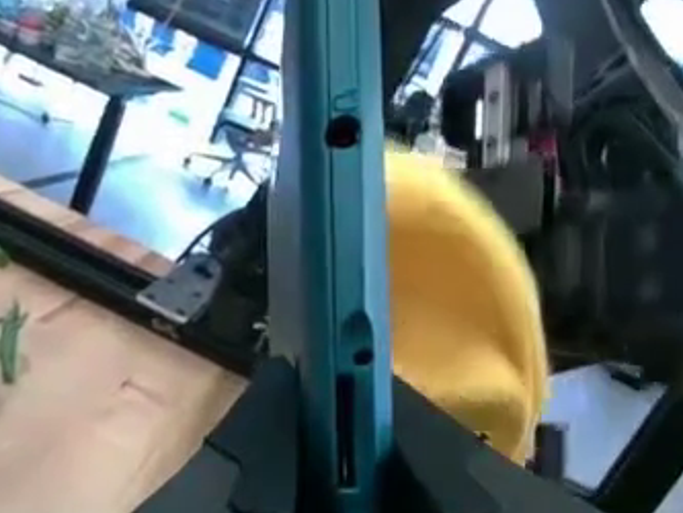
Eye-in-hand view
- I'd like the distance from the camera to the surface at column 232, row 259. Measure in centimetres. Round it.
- 61 centimetres.
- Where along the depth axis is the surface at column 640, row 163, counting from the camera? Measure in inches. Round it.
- 12 inches.
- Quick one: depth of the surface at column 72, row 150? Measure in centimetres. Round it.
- 346 centimetres.
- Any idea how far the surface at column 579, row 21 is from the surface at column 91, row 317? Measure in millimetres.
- 435 millimetres.
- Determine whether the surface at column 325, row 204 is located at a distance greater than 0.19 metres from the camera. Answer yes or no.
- No.
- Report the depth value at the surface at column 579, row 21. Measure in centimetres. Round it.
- 37 centimetres.
